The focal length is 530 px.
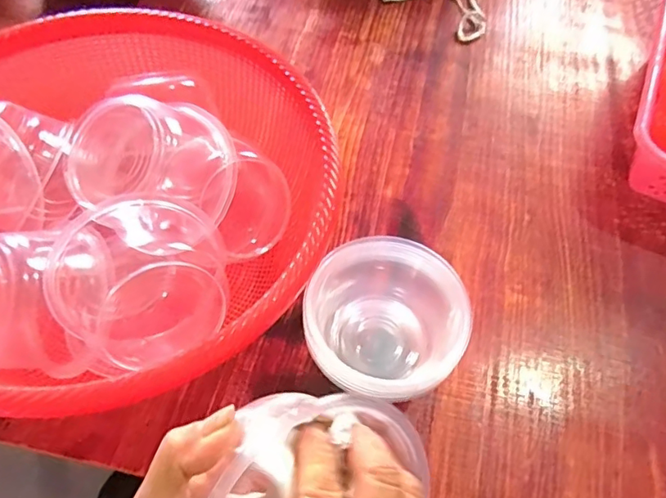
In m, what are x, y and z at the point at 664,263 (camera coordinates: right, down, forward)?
(0.311, 0.014, 0.493)

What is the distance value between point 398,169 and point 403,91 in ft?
0.378

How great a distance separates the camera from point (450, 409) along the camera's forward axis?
416mm

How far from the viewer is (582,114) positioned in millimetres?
593

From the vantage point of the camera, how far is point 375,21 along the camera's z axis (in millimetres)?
669

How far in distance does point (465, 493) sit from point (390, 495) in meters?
0.203

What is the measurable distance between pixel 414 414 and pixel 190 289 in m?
0.201

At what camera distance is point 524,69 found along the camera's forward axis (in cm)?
63.0

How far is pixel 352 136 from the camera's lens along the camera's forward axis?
1.851 ft

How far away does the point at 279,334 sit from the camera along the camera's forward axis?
0.442m

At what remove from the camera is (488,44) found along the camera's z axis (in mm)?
648

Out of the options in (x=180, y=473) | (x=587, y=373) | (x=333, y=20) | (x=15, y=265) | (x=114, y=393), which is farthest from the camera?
(x=333, y=20)

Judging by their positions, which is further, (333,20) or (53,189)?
(333,20)

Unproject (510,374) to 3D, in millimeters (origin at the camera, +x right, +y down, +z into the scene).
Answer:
(147, 104, 434)

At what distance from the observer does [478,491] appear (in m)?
0.386

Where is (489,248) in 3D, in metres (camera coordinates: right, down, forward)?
(0.148, -0.001, 0.496)

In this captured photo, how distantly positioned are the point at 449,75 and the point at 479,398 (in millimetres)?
379

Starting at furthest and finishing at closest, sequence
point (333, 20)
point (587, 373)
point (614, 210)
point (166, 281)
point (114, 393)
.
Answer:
1. point (333, 20)
2. point (614, 210)
3. point (587, 373)
4. point (166, 281)
5. point (114, 393)

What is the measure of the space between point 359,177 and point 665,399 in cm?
33.0

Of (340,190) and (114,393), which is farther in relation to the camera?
(340,190)

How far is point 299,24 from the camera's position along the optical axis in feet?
2.174

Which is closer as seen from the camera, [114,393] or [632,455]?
[114,393]

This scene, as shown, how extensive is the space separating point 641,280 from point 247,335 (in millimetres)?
374
